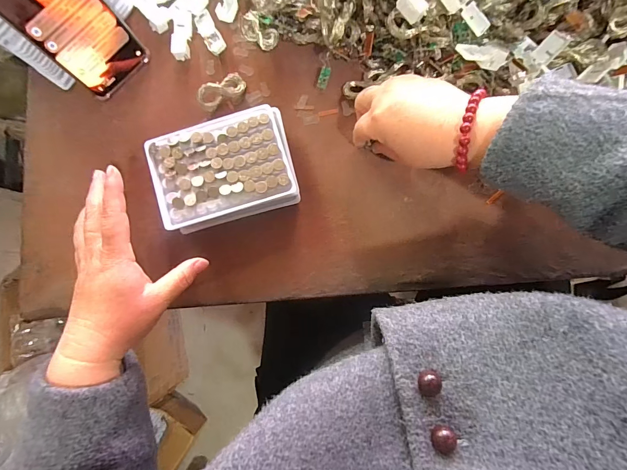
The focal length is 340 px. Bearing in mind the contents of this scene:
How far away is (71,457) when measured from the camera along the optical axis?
0.245 metres

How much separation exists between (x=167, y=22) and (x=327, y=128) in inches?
8.92

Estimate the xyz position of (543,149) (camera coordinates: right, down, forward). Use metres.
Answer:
(0.150, -0.056, 0.221)

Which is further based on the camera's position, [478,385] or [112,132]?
[112,132]

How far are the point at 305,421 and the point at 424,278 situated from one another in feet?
0.649

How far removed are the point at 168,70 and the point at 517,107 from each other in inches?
14.31

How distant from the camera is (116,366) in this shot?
27.3 cm

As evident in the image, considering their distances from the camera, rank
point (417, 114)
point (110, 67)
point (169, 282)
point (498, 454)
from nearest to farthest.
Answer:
point (498, 454) < point (417, 114) < point (169, 282) < point (110, 67)

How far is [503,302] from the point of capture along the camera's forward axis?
0.224 metres

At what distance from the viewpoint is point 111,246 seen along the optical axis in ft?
0.903

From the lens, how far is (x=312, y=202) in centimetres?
35.7

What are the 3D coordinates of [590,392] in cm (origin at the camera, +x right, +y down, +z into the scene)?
(15.1, 8.6, 18.4)

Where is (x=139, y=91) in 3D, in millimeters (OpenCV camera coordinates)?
(-201, -166, 391)

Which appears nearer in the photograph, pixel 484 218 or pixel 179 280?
pixel 179 280

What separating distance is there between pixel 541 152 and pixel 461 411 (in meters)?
0.172

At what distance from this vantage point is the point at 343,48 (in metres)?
0.376

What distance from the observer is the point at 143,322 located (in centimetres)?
28.0

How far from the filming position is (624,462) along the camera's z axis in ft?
0.539

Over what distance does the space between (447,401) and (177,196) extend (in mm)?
281

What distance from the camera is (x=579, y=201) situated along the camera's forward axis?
22.1 centimetres

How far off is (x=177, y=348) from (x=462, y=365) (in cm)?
100.2

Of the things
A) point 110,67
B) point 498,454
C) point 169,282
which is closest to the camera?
point 498,454

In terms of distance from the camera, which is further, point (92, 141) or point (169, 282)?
point (92, 141)
